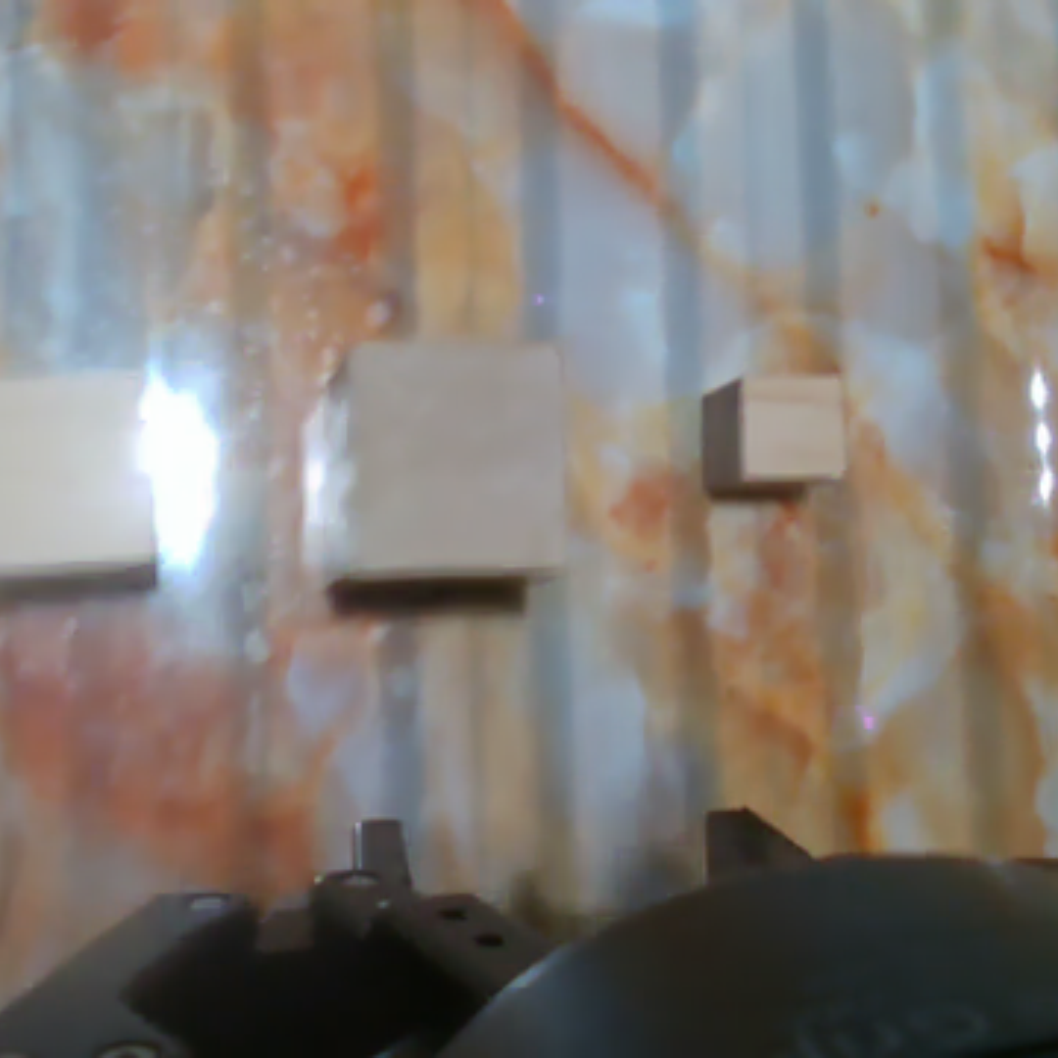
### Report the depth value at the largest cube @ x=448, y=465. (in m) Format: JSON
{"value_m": 0.336}

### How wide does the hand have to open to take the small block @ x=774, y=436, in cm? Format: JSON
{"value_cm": 4.1}

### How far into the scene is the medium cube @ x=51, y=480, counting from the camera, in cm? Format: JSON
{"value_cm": 33.6}

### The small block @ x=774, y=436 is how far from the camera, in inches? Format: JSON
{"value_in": 15.0}

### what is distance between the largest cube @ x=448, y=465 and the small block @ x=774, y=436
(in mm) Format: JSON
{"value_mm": 107}

